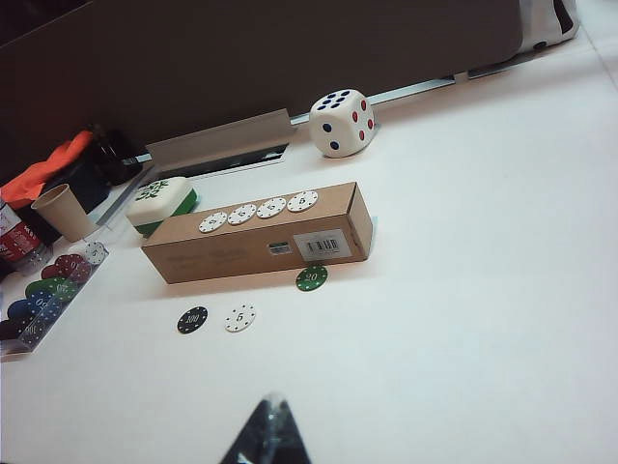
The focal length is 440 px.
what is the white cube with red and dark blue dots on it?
it's a big die.
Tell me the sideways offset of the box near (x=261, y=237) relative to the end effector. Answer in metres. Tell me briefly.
0.062 m to the left or so.
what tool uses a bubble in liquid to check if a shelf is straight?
a spirit level
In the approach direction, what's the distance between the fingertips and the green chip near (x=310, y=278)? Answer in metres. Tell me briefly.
The green chip near (x=310, y=278) is 0.339 m ahead.
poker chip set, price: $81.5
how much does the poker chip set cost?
$81.5
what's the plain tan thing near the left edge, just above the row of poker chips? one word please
cup
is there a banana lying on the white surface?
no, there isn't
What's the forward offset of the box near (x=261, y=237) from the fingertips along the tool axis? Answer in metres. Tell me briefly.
Approximately 0.371 m.
